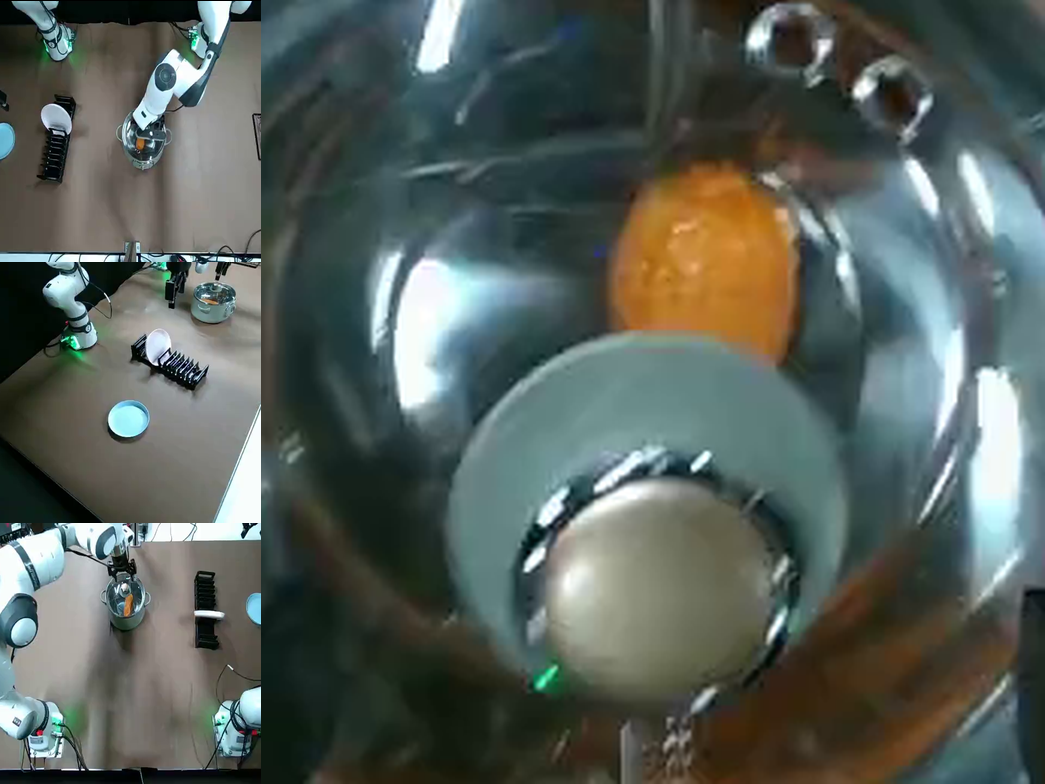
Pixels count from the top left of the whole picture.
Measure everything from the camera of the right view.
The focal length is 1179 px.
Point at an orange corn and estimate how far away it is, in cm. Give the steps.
Pixel: (701, 258)
Endpoints: (620, 234), (797, 273)
Size in pixels = √((797 − 620)² + (273 − 234)²) = 181 px
True size ≈ 4.5 cm
Depth = focal length × true size ÷ size in pixels = 1179 × 4.5 ÷ 181 = 29.3 cm
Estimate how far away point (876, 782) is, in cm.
27.2
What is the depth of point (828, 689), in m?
0.279
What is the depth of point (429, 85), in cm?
26.0
